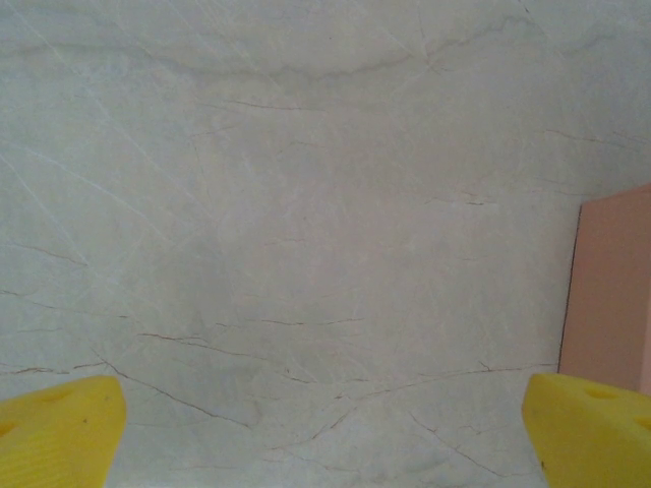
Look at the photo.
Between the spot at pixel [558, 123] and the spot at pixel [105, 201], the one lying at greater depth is the spot at pixel [558, 123].
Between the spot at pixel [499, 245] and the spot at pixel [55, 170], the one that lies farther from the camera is the spot at pixel [499, 245].
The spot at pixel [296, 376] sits 0.164 m from the camera.
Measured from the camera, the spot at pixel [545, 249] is 0.203 m away.
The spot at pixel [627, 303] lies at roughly 0.172 m from the camera.
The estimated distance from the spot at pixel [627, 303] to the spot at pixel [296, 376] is 0.146 m.
